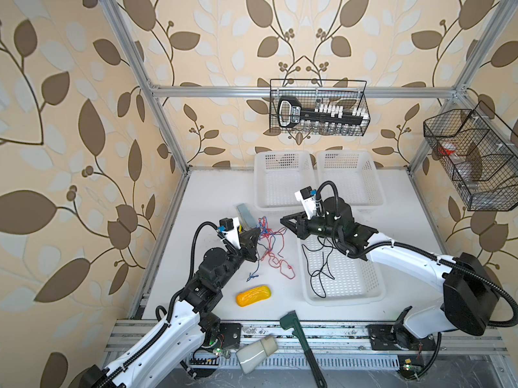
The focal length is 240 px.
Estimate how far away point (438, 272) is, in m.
0.458
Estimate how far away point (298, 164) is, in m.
1.189
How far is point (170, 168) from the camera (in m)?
1.148
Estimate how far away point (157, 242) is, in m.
1.020
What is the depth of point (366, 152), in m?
1.165
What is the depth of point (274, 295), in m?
0.837
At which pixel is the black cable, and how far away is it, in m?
(325, 296), 0.815 m
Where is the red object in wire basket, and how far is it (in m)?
(449, 152), 0.820 m
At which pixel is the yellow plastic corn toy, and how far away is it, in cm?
(246, 297), 79.4 cm
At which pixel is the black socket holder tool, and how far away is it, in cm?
(291, 114), 85.8 cm
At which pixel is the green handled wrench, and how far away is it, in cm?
(289, 320), 77.5 cm
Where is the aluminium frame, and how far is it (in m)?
(256, 338), 0.760 m
